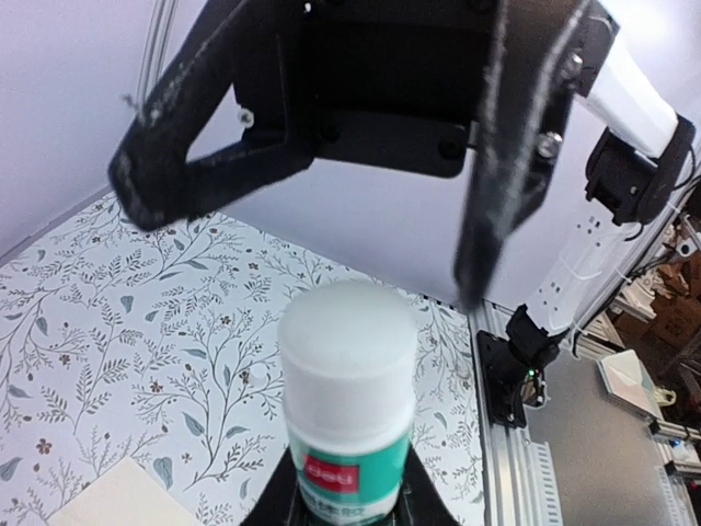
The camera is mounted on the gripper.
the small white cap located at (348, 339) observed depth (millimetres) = 40
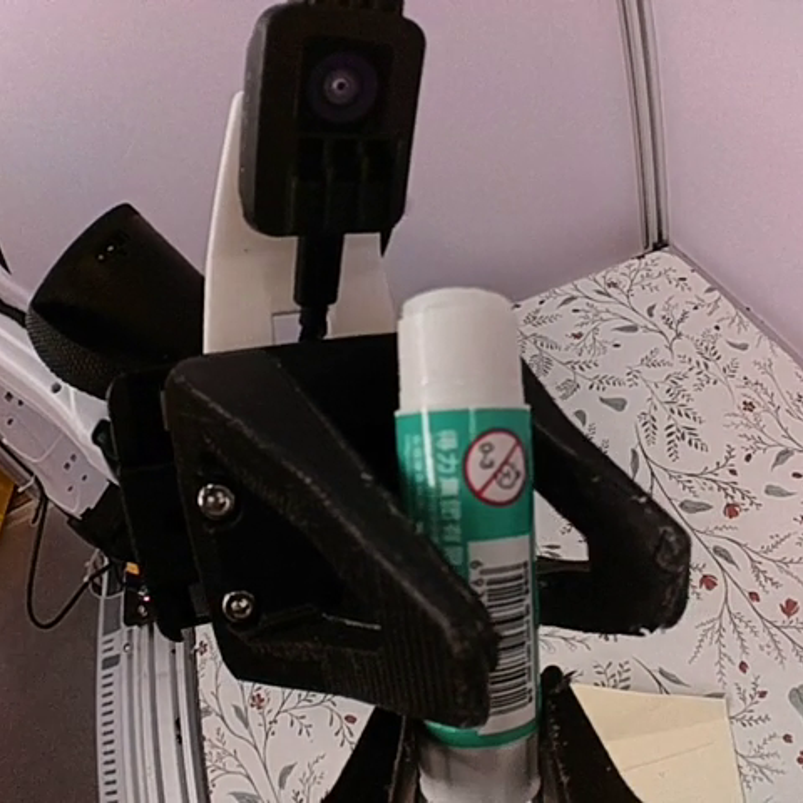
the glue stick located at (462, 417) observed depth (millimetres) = 76
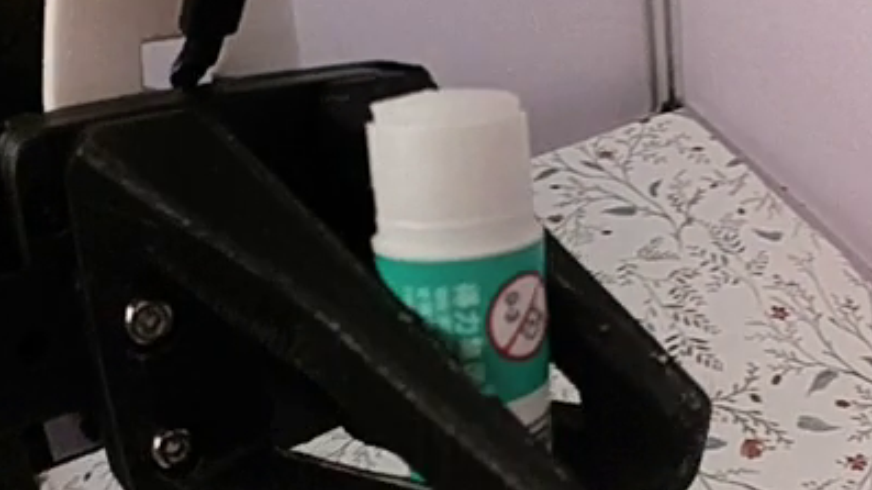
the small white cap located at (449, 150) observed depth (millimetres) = 76
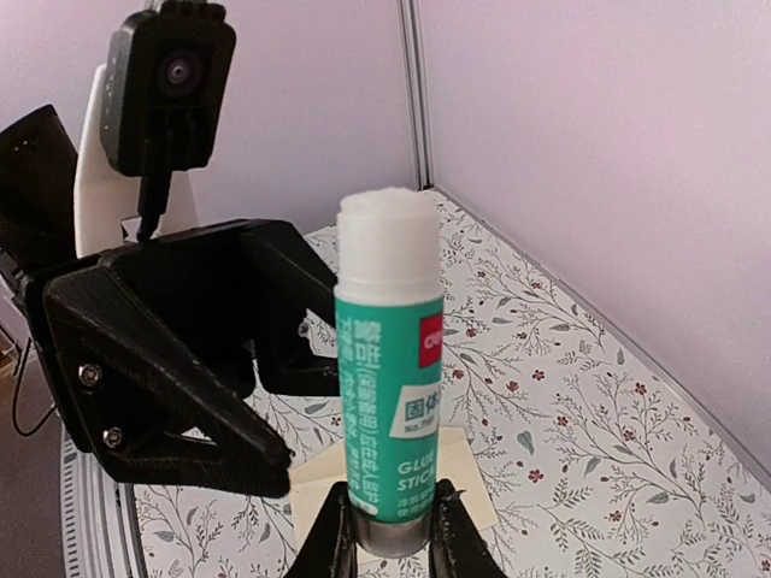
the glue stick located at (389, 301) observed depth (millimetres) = 64
